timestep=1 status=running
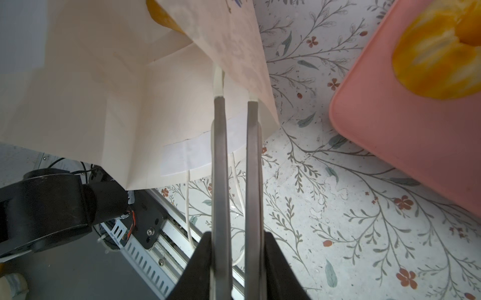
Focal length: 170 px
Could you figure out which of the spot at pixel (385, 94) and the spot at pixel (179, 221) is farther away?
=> the spot at pixel (179, 221)
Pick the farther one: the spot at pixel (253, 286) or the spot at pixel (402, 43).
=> the spot at pixel (402, 43)
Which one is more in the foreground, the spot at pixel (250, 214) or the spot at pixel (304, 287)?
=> the spot at pixel (250, 214)
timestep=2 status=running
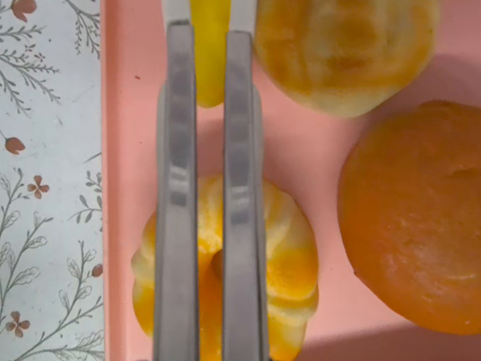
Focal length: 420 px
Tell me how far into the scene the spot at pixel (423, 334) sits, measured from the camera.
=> approximately 227 mm
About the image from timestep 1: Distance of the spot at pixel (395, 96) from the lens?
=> approximately 189 mm
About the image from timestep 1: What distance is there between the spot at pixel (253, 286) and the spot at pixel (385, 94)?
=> approximately 230 mm
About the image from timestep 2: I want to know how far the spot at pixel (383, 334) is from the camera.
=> approximately 228 mm
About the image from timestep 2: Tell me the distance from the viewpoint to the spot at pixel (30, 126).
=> approximately 232 mm
